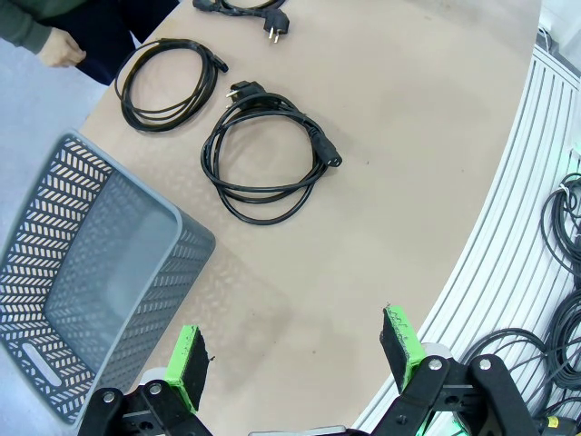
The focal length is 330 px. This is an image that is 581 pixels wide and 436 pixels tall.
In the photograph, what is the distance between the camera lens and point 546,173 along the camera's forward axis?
397 mm

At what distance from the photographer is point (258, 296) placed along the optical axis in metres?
0.39

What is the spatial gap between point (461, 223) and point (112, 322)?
495 mm

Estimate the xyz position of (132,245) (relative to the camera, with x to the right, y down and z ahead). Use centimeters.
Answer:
(-20.9, 2.8, 42.1)

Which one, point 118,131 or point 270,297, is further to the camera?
point 118,131

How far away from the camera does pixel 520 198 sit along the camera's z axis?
39.1cm

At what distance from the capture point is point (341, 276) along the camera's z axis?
1.278 feet

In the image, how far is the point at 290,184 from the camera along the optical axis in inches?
15.29

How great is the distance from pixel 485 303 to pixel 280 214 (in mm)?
306

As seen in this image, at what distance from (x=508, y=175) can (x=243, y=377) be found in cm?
45.7

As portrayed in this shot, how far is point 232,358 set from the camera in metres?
0.39

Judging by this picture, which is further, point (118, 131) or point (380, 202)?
point (118, 131)

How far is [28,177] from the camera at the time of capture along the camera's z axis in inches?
54.44

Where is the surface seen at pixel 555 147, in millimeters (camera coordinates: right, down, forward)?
(447, -128, 401)

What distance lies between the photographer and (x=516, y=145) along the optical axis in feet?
1.31

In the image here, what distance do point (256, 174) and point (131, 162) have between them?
19.1 cm

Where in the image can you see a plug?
[247, 8]

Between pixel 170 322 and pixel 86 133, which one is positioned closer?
pixel 170 322
